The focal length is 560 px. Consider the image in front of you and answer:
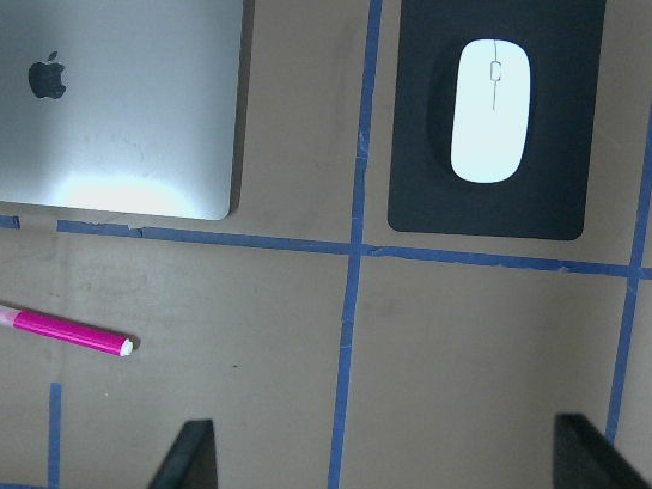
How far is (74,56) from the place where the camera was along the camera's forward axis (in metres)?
0.444

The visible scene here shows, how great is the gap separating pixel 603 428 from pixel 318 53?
1.328 feet

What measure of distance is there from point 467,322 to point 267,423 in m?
0.194

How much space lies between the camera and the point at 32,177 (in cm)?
45.7

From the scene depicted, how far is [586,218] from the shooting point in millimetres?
460

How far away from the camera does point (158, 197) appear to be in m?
0.457

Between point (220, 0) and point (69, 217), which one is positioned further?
point (69, 217)

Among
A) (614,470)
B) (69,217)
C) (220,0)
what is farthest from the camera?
(69,217)

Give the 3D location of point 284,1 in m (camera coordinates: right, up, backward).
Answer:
(-0.033, 0.194, -0.441)

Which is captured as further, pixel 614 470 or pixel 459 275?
pixel 459 275

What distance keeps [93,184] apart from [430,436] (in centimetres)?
35.6

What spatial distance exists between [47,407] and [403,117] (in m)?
0.394

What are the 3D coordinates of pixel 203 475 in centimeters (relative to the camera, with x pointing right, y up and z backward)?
(-2.9, -5.6, -13.6)

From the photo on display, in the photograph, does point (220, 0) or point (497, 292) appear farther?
point (497, 292)

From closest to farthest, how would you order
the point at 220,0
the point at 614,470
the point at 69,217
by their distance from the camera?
the point at 614,470 < the point at 220,0 < the point at 69,217

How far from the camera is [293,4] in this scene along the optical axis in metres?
0.441

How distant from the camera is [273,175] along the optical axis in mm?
460

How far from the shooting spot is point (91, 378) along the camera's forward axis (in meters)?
0.488

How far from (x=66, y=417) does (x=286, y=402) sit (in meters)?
0.192

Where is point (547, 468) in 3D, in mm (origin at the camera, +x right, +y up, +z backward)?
(196, -198, -491)

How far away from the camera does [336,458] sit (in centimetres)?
49.3

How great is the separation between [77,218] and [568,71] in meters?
0.423

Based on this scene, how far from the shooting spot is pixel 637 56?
44.1cm
